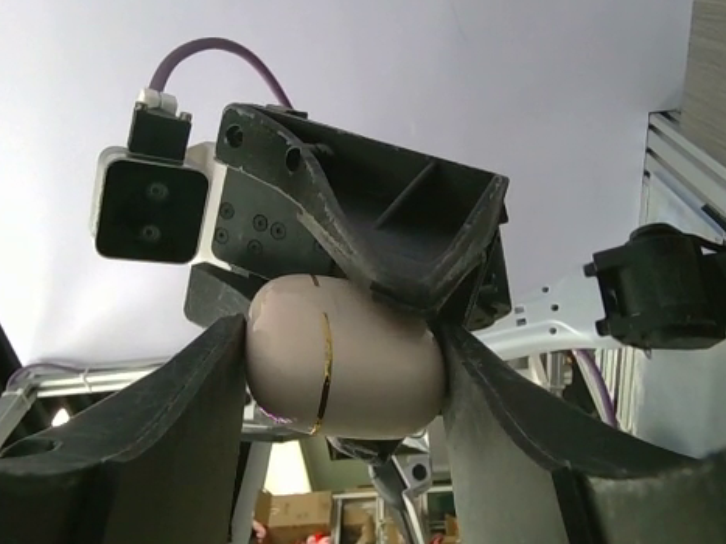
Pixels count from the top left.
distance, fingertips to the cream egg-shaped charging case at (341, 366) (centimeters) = 2.2
